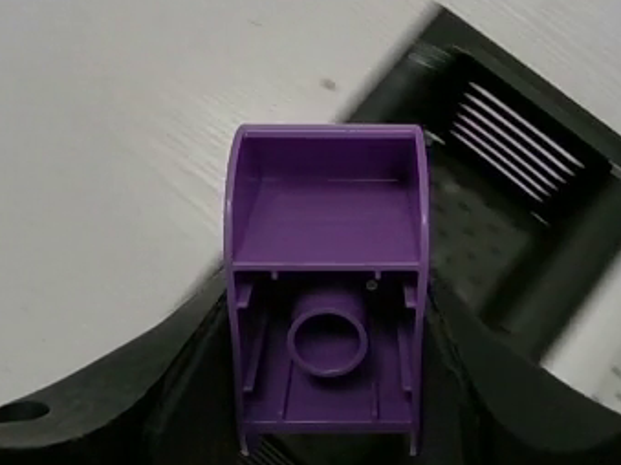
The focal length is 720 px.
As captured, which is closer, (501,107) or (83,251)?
(501,107)

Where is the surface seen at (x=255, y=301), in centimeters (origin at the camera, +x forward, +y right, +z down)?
(13.5, -1.0, 1.3)

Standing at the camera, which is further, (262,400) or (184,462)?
(262,400)

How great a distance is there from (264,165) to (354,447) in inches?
9.34

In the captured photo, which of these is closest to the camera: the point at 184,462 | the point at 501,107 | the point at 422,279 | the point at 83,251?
the point at 184,462

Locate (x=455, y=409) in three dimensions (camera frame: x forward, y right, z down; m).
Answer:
(0.083, 0.017, 0.021)

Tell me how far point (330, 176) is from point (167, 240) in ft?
0.851

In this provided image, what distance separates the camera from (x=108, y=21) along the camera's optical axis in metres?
0.410

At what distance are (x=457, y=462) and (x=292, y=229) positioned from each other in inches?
2.28

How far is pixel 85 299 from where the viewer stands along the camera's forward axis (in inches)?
15.20

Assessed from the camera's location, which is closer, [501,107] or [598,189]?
[598,189]

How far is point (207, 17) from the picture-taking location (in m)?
0.406

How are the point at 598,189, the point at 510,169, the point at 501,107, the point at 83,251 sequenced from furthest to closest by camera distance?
1. the point at 83,251
2. the point at 510,169
3. the point at 501,107
4. the point at 598,189

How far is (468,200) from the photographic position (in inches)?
14.08

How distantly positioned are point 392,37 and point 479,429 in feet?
1.156

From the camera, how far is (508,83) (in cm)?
25.6

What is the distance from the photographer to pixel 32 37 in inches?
16.19

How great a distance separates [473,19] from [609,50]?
3.09 inches

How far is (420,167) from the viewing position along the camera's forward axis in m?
0.127

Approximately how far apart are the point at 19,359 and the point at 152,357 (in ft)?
1.043

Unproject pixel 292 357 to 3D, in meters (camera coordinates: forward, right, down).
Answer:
(0.133, -0.003, 0.023)

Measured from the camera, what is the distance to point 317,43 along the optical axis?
400 millimetres

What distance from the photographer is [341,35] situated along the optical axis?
0.400m
